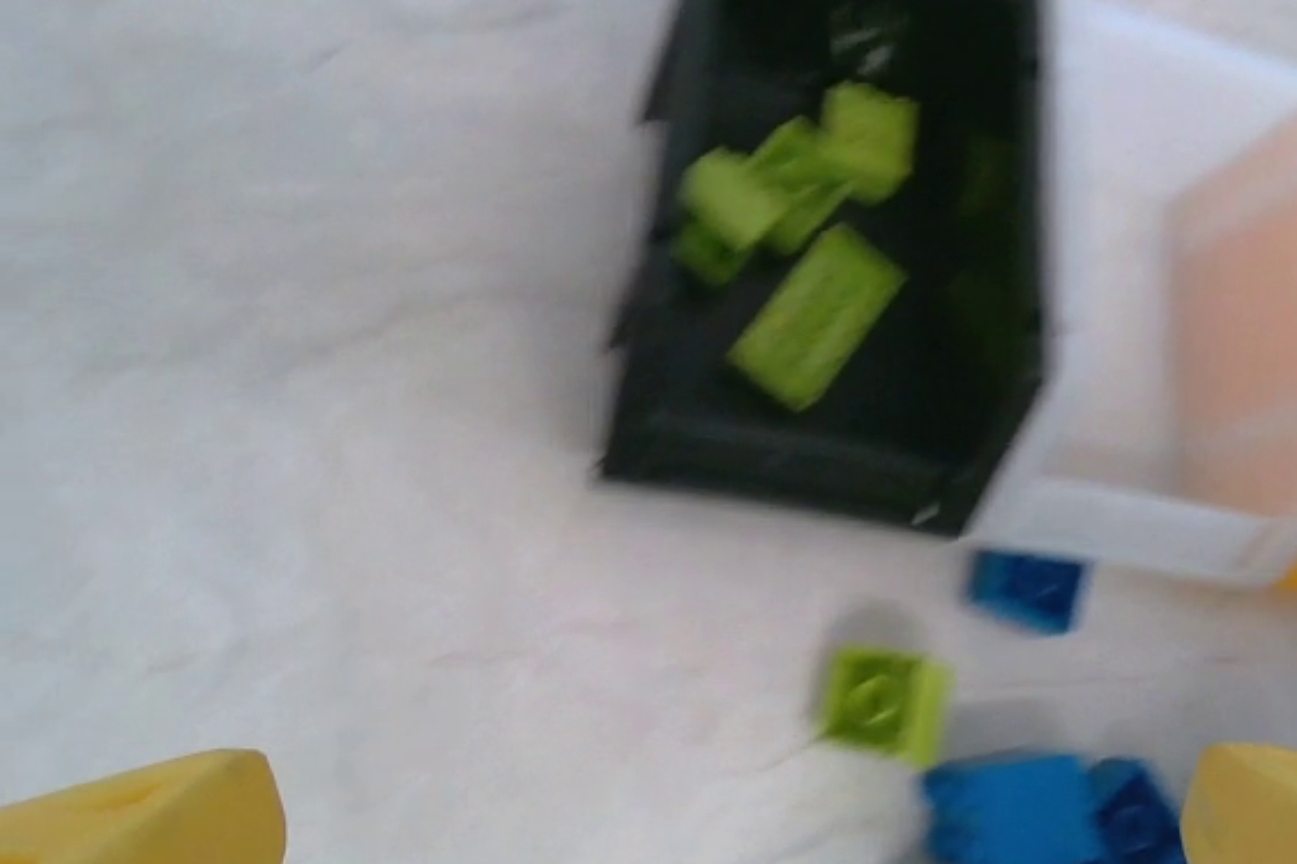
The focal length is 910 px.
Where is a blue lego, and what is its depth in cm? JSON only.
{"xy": [1030, 590], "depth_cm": 30.3}
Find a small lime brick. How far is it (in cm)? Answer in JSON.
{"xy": [883, 694], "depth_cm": 27.9}
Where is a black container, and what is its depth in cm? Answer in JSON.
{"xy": [800, 3], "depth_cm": 30.3}
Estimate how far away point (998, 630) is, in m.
0.32
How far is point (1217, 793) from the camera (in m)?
0.09
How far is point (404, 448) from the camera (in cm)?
28.1
